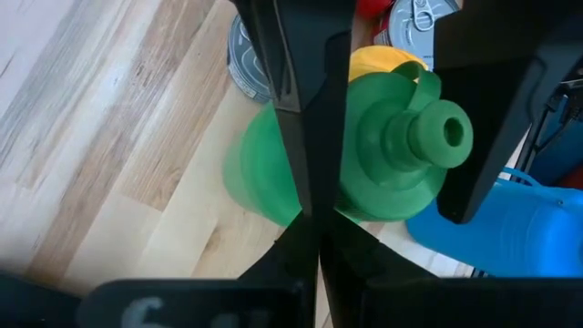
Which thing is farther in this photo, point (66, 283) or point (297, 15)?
point (66, 283)

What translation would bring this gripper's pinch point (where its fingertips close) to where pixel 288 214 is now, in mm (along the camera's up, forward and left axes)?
(-2, 22, 12)

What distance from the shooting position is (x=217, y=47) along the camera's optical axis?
0.843 ft

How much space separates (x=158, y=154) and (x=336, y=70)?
0.702ft

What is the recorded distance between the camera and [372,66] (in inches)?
9.62

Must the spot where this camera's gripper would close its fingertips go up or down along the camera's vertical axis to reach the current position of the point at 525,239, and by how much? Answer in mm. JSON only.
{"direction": "down", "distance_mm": 27}

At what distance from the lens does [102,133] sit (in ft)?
0.77

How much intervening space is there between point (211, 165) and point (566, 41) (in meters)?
0.23

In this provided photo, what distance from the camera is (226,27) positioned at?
0.849 feet

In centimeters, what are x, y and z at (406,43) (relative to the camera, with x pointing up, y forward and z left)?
(11.3, 27.0, -10.4)

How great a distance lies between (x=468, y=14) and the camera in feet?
0.32

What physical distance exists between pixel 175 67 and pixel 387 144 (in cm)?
22.2

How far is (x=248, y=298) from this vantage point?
3.5 centimetres

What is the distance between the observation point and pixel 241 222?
266 mm

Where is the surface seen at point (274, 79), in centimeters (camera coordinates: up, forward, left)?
(2.3, 7.8, 0.5)

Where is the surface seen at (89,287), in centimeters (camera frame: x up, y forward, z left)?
(-9.7, 23.5, 16.4)

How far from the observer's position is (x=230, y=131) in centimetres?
26.2

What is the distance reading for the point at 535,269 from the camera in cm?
18.5

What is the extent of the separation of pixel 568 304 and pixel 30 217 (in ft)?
0.99

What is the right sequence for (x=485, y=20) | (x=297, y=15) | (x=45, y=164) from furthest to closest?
1. (x=45, y=164)
2. (x=485, y=20)
3. (x=297, y=15)

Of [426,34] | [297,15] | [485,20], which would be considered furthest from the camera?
[426,34]

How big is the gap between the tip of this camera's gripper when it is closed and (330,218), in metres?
0.02

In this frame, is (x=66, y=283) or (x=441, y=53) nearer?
(x=441, y=53)

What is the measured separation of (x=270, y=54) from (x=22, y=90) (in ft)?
0.81

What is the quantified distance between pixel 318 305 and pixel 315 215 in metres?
0.23

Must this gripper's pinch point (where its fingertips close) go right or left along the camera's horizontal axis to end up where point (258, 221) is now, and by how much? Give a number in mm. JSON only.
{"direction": "left", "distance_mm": 42}
